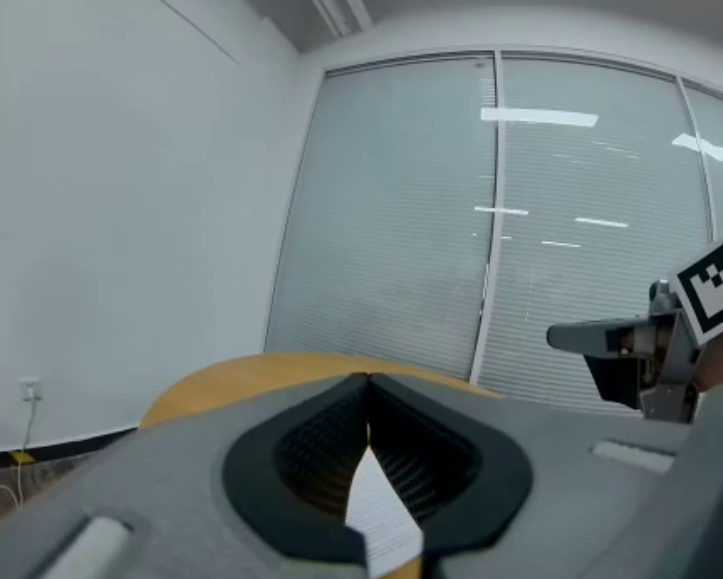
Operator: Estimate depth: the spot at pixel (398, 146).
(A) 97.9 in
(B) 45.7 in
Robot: (B) 45.7 in
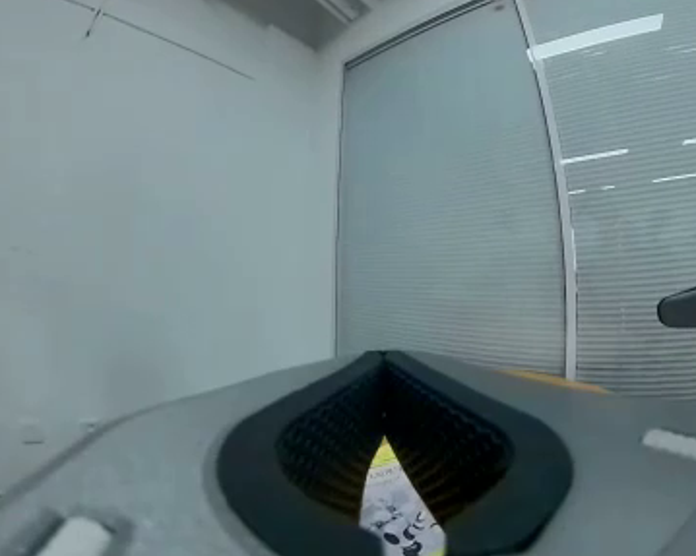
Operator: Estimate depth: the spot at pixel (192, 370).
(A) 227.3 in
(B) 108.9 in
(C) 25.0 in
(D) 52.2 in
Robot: (D) 52.2 in
